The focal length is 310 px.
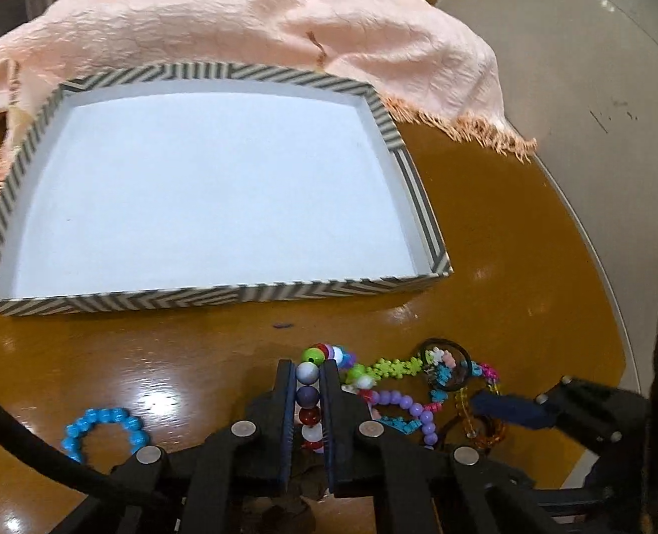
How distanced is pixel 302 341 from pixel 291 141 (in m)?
0.177

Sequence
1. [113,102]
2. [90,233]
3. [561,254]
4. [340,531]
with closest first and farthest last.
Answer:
[340,531], [90,233], [113,102], [561,254]

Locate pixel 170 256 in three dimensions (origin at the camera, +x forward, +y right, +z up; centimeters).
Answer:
(18.3, -10.4, 0.8)

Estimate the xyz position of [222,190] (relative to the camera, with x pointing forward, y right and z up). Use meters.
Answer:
(0.217, -0.079, 0.059)

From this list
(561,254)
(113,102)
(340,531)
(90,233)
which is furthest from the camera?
(561,254)

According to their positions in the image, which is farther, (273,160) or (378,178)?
(378,178)

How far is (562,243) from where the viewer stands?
14.84 inches

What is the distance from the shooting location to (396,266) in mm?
238

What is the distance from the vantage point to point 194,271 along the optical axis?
18.4 centimetres

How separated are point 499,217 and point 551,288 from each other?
0.375ft

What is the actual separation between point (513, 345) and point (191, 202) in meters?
0.306

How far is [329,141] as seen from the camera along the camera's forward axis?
0.910 feet

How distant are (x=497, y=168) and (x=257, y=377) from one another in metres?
0.418

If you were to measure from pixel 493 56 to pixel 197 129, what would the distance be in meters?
0.425

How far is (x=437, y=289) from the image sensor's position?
0.246 metres

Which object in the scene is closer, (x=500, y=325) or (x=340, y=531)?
(x=340, y=531)

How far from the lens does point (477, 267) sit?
276 mm

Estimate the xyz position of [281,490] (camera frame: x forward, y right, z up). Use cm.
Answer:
(6.2, -1.1, -5.6)

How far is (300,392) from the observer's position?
111 mm

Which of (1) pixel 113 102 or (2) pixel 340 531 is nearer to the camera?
(2) pixel 340 531

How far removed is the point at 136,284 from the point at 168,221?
0.051 m

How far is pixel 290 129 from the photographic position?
268 millimetres

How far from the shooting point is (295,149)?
10.17 inches
